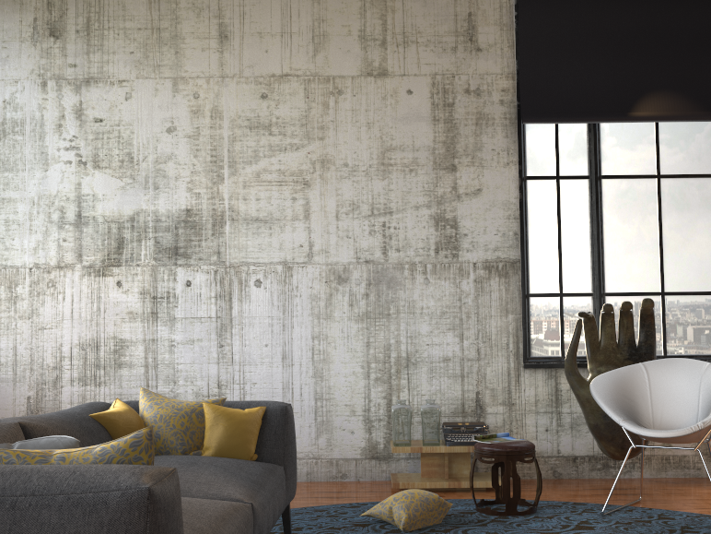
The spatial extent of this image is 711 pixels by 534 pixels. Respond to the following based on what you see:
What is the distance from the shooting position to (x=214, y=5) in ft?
24.0

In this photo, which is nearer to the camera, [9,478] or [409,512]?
[9,478]

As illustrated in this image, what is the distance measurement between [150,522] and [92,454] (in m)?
0.41

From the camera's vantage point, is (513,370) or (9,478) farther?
(513,370)

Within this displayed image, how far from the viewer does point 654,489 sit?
632cm

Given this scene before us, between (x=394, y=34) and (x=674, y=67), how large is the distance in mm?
2471

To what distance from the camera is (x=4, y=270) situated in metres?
7.11

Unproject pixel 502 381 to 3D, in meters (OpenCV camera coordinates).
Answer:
(1.26, 0.98, 6.95)

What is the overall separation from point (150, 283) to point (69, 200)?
1020 mm

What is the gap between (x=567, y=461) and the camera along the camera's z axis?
22.6 ft

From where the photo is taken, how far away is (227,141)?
7.19 m

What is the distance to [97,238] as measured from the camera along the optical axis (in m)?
7.12

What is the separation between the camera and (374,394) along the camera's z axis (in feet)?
22.8

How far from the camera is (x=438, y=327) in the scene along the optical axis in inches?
276

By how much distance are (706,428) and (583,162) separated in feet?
9.21

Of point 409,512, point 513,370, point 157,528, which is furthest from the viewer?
point 513,370

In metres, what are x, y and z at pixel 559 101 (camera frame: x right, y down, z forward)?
(1.78, -1.44, 7.16)

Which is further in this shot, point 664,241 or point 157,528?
point 664,241

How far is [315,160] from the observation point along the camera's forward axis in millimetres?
7158

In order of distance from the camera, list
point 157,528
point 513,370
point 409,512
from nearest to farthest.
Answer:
point 157,528, point 409,512, point 513,370

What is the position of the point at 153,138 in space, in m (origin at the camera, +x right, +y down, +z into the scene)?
(-1.77, -1.12, 7.20)

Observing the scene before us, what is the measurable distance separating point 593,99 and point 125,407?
486cm

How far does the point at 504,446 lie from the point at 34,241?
14.4 ft
